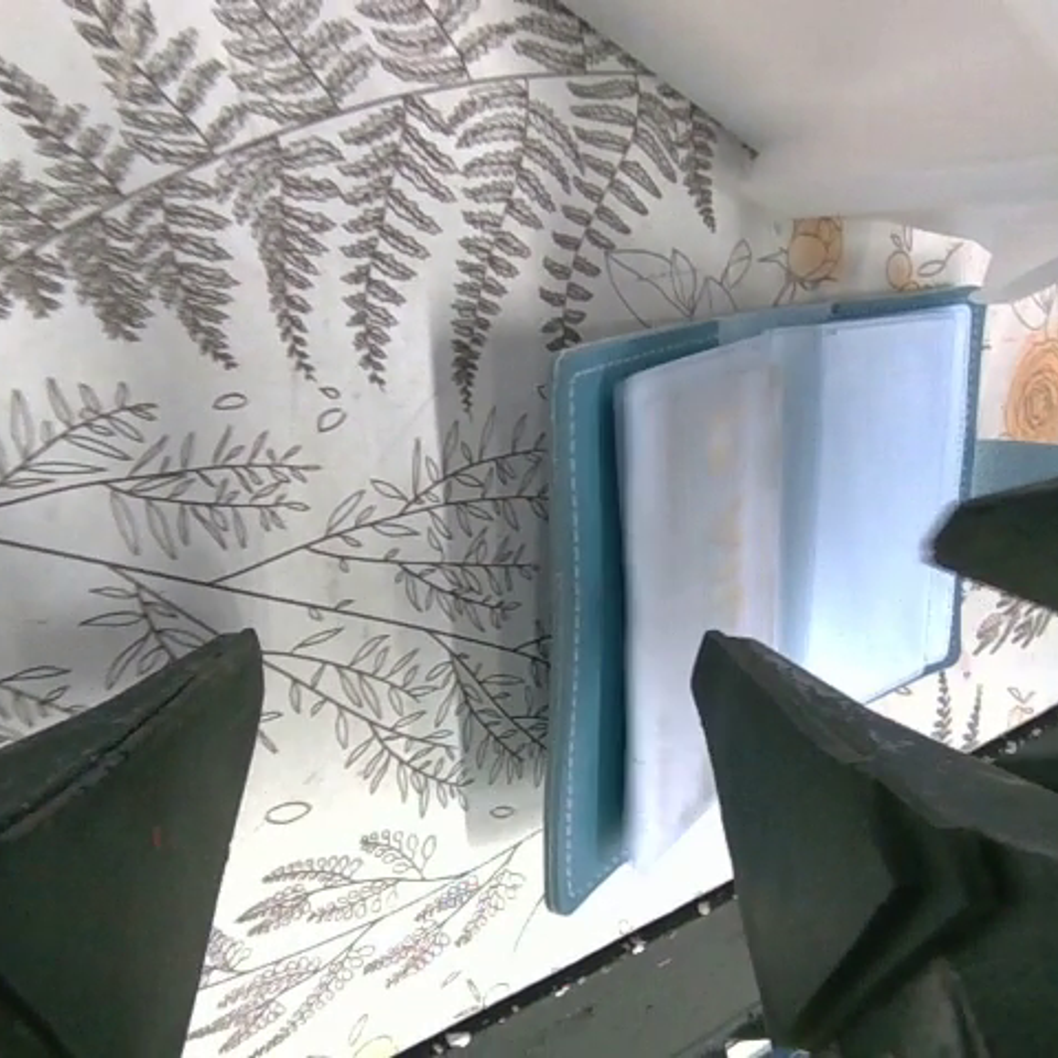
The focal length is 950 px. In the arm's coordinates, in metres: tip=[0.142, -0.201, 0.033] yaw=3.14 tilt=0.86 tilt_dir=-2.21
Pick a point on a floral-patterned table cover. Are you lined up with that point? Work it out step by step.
Floral-patterned table cover: pixel (78, 292)
Spot straight below the gripper: (406, 617)
Error right in the picture ≈ -0.051 m
Error up in the picture ≈ 0.055 m
Picture right, in the arm's axes = (cos(yaw), sin(yaw)) = (cos(3.14), sin(3.14)) = (-1.000, 0.002)
Picture up, in the arm's axes = (-sin(yaw), cos(yaw)) = (-0.002, -1.000)
Move = error right × picture right + error up × picture up = -0.051 × (-1.000, 0.002) + 0.055 × (-0.002, -1.000) = (0.051, -0.055) m
New position = tip + move = (0.142, -0.201) + (0.051, -0.055) = (0.193, -0.256) m
Length of the move = √(0.051² + (-0.055)²) = 0.075 m
Lined up (within 0.02 m)? 0.075 ≥ 0.02, so no
